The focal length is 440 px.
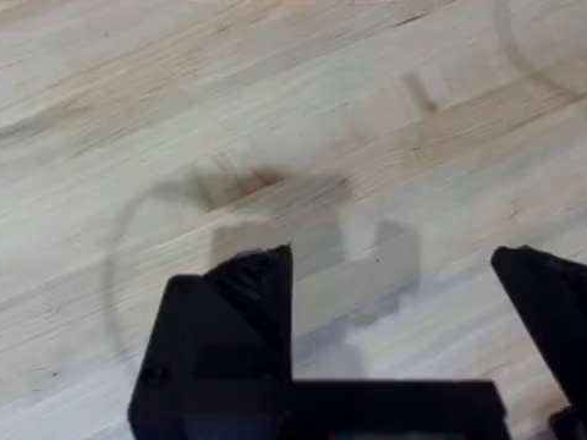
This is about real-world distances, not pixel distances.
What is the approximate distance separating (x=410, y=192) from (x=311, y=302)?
14.0cm

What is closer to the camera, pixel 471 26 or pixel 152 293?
pixel 152 293

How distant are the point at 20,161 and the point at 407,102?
1.159ft

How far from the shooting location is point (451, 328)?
1.404ft

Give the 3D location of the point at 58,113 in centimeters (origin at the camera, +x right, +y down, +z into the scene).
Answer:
(-20.6, -9.4, 39.0)

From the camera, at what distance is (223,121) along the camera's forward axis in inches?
15.97

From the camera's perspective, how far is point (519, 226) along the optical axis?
17.17 inches

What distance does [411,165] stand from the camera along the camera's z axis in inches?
16.70

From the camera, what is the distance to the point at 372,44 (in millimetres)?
421

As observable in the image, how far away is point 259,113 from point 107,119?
13.5 centimetres

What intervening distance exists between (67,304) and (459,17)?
1.474 ft

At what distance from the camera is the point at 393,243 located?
1.385ft

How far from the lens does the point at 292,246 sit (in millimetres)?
411

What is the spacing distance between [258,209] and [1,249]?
0.737ft

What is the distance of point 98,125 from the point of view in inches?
15.52

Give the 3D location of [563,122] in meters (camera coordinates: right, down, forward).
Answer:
(0.267, -0.096, 0.442)

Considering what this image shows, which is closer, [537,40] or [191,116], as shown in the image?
[191,116]

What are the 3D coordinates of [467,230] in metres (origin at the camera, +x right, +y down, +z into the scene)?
(0.168, 0.010, 0.430)

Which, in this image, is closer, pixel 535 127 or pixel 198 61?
pixel 198 61

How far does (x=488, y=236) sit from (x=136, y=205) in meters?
0.332

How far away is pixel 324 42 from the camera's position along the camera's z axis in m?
0.416
